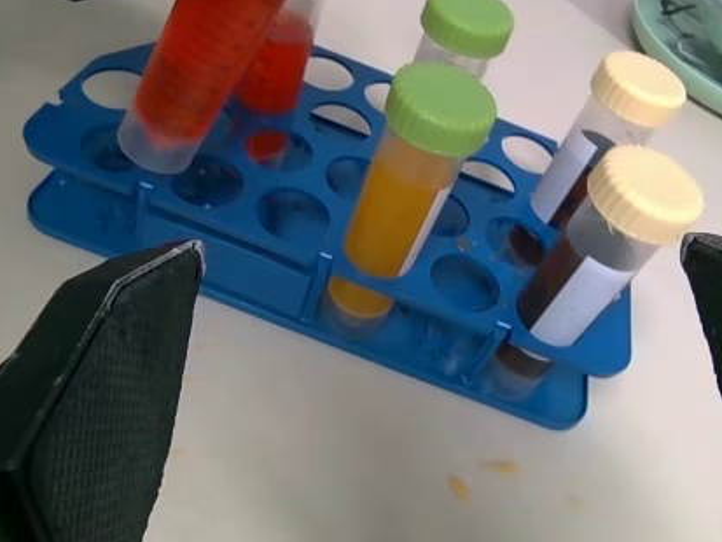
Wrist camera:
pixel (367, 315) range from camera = 27.0 centimeters.
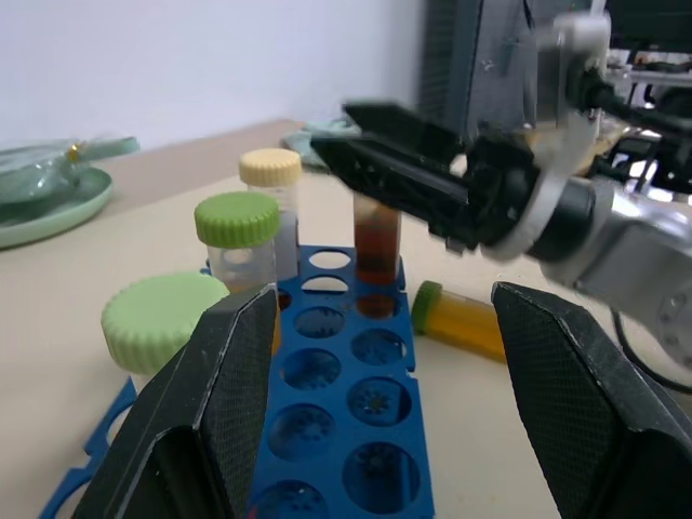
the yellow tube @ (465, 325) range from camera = 27.0 centimeters.
